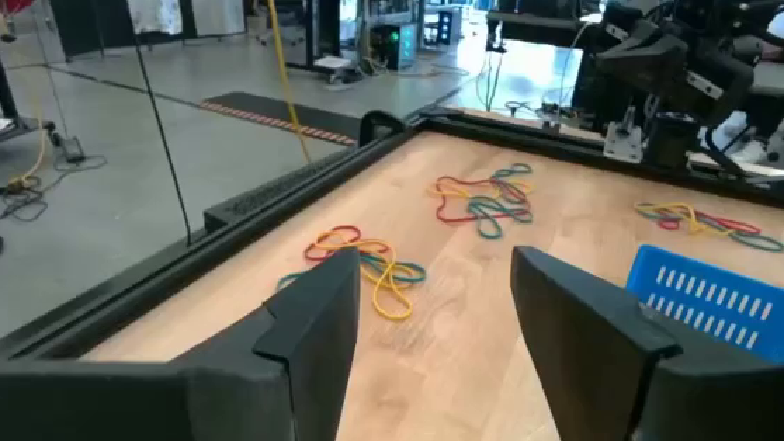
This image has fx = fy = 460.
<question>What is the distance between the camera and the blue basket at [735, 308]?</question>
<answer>~33.9 cm</answer>
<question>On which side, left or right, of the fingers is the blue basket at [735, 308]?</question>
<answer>right</answer>
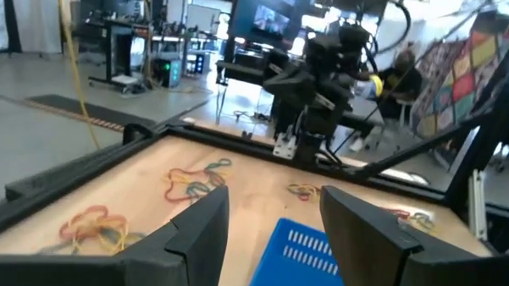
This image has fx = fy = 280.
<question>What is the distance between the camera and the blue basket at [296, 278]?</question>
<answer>~35.3 cm</answer>
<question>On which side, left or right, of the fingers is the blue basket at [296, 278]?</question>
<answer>right</answer>
